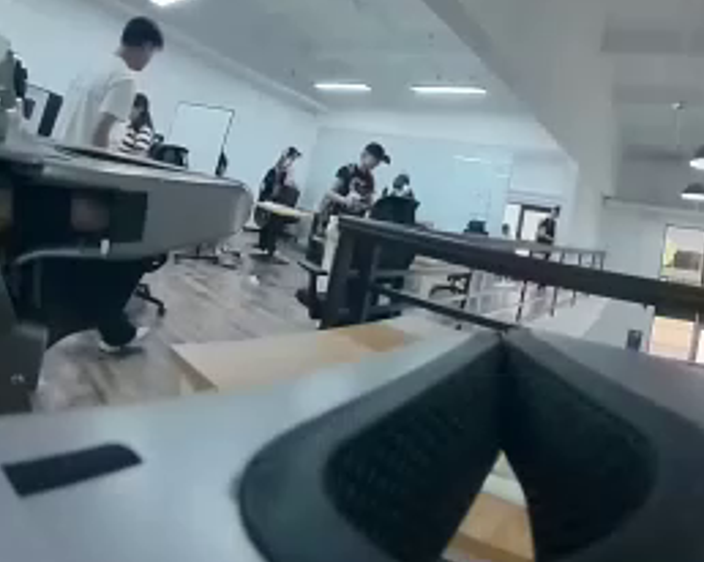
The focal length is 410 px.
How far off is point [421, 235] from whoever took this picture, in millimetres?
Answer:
About 1471 millimetres
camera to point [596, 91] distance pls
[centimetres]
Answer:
About 384.2 centimetres
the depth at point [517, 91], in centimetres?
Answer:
About 262.1 centimetres
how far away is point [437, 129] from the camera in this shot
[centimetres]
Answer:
About 538.6 centimetres
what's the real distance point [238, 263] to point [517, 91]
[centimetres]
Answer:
About 381.7 centimetres
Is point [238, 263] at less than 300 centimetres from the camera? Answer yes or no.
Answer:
No
